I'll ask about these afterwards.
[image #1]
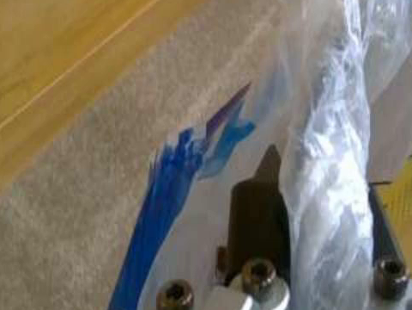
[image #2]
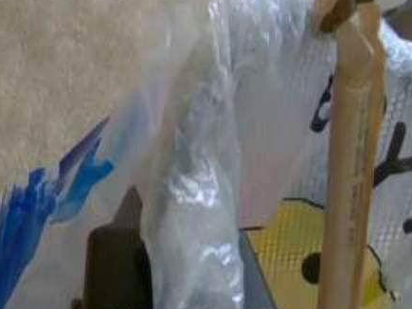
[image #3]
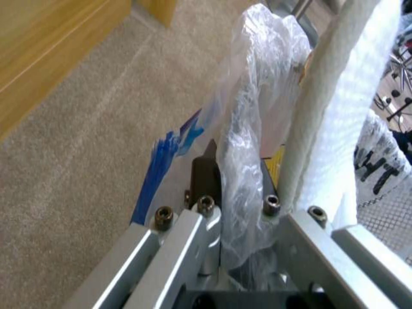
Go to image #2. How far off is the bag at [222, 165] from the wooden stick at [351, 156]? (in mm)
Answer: 66 mm.
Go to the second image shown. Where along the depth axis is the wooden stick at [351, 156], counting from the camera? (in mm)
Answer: 169 mm.
